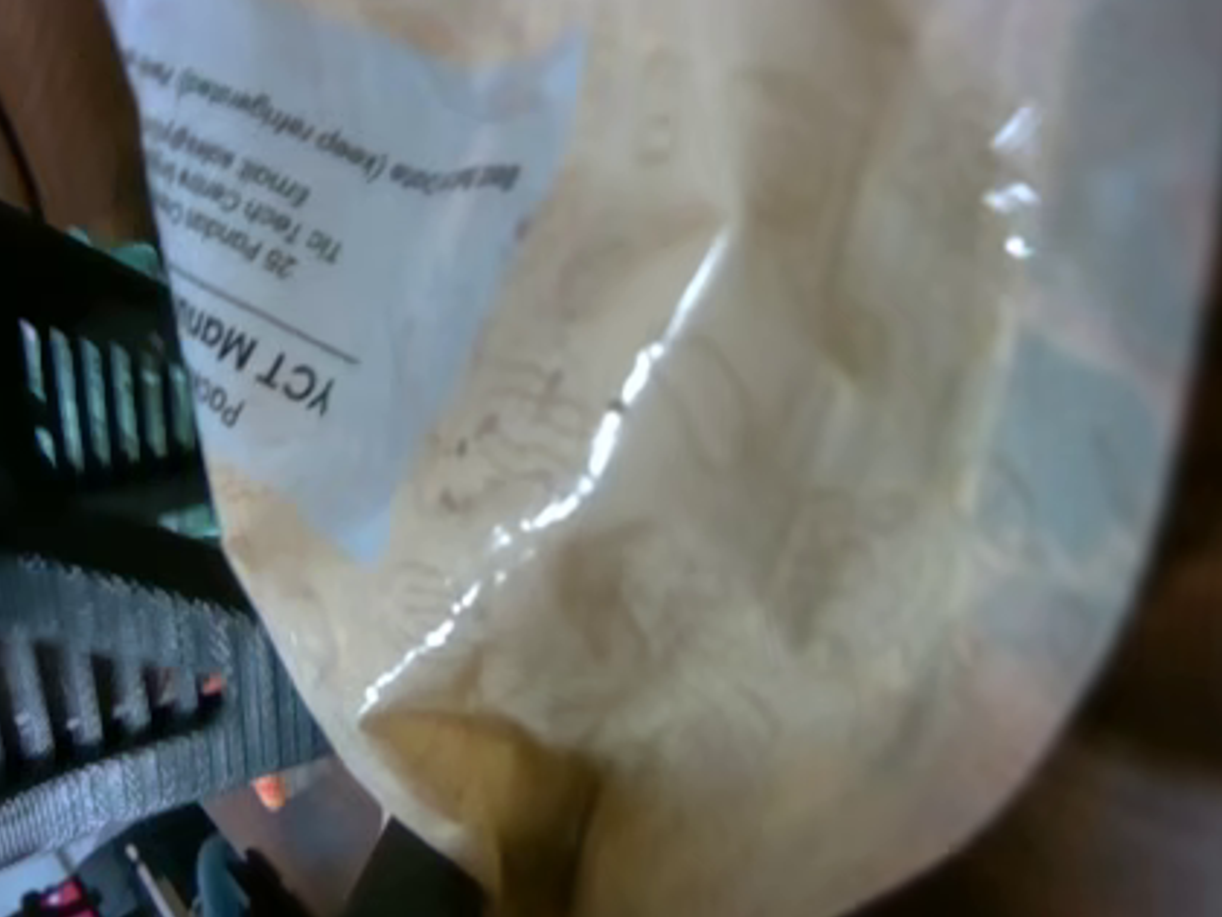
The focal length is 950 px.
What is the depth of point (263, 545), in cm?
10.9
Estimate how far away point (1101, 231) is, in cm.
6.8
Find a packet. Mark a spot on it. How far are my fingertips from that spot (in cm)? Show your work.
Where the fingertips would meet: at (566, 788), depth ≈ 9.5 cm
Packet: at (688, 216), depth ≈ 9.2 cm
Ahead = object depth - fingertip depth = 9.2 - 9.5 = -0.3 cm
Right of the fingertips ≈ 1.2 cm
Down from the fingertips ≈ -5.7 cm
Straight-line distance = sqrt(ahead^2 + right^2 + down^2) = sqrt((-0.3)^2 + 1.2^2 + (-5.7)^2) = 5.8 cm
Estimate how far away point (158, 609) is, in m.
0.098
